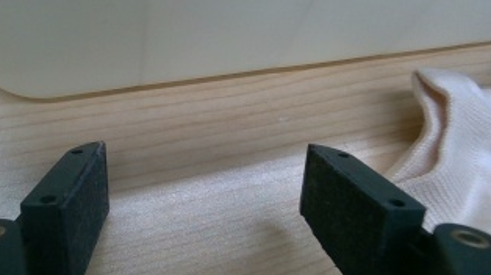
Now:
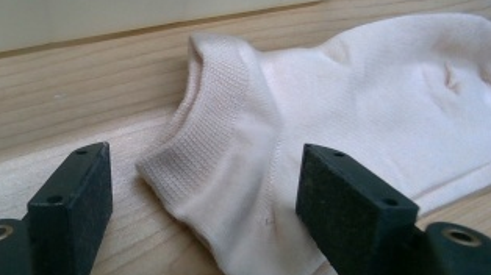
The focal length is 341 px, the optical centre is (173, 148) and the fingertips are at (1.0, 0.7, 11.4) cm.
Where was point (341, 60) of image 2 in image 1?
out of view
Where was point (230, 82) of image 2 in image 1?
[476, 119]
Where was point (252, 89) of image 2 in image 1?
out of view
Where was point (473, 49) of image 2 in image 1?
out of view
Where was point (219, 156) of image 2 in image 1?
[468, 193]
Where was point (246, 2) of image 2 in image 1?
[448, 38]
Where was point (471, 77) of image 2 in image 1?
out of view
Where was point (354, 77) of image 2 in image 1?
out of view
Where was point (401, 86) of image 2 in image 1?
out of view
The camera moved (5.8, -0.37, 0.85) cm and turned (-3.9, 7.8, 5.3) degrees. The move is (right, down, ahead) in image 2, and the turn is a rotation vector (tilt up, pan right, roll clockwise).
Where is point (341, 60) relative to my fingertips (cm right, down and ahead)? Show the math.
In image 1: out of view, so can't triangulate
Depth by eye ~ 14.1 cm
Right of the camera = (x - centre x) * depth / focal length = (341 - 173) * 14.1 / 341 = 6.9 cm
Down from the camera = (y - centre y) * depth / focal length = (60 - 148) * 14.1 / 341 = -3.6 cm
Offset = (right, down, depth) - fingertips = (6.9, -3.6, 14.1) - (1.0, 0.7, 11.4) = (5.9, -4.3, 2.7) cm
Between the fingers? no
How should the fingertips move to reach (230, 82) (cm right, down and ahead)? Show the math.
In image 1: (476, 119)
Lens distortion: small
Corrected for the turn = (476, 119) rotated by (3.9, -7.8, -5.3) degrees = (400, 76)
Shift in x = 400 - 230 = 170 px
Pixels from centre = 400 - 173 = 227 px
Depth = (focal length * move right - pixels from centre * move ahead) / shift = (341 * 5.8 - 227 * 0.85) / 170 = (1977.8 - 192.95) / 170 = 1784.85 / 170 = 10.5 cm
Right of the camera = (x - centre x) * depth / focal length = (230 - 173) * 10.5 / 341 = 1.8 cm
Down from the camera = (y - centre y) * depth / focal length = (82 - 148) * 10.5 / 341 = -2.0 cm
Offset = (right, down, depth) - fingertips = (1.8, -2.0, 10.5) - (1.0, 0.7, 11.4) = (0.8, -2.7, -0.9) cm
Between the fingers? no
